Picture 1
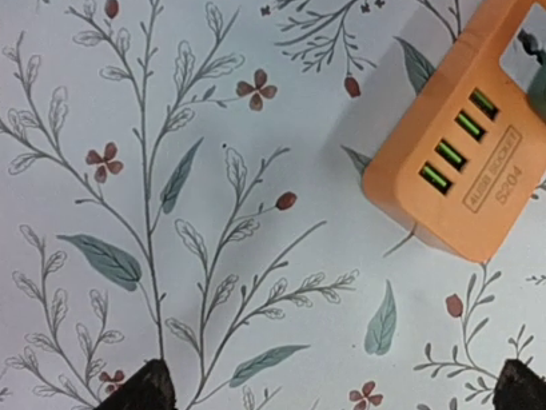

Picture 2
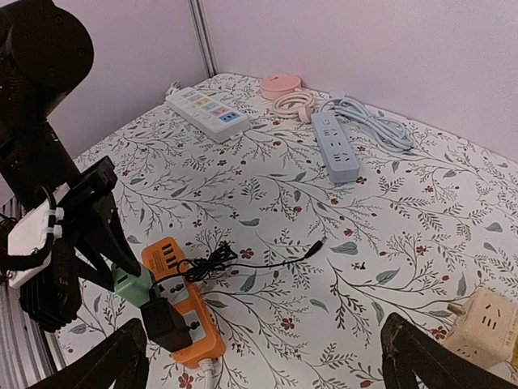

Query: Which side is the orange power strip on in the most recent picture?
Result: left
